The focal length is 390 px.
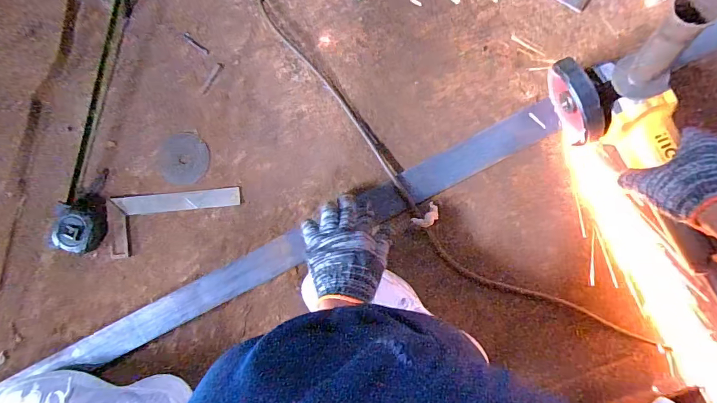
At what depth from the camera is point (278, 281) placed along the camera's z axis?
0.569m

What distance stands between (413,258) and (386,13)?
348 mm

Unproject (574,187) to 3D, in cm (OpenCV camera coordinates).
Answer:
(28.7, -1.8, 53.3)

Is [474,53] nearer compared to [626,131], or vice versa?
[626,131]

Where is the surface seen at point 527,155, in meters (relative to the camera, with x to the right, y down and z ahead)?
(0.226, -0.061, 0.537)

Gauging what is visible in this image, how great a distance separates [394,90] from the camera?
0.556 meters

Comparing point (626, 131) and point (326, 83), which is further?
point (326, 83)

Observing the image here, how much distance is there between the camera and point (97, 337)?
0.579 meters

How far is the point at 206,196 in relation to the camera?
1.873 feet

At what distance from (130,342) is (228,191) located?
29.0cm

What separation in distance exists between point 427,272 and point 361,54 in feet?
1.055

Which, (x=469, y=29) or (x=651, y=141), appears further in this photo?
(x=469, y=29)

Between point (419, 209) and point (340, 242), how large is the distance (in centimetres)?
13.2

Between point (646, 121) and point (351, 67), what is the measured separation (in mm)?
364

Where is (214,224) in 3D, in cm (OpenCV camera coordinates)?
(-21.5, 3.5, 57.4)

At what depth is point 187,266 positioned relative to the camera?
58.9 centimetres

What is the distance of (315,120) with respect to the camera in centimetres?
56.4

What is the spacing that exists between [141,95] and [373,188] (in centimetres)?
36.8

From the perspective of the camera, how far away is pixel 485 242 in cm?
54.3

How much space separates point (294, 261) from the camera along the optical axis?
56.3 centimetres

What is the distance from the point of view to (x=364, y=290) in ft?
1.518
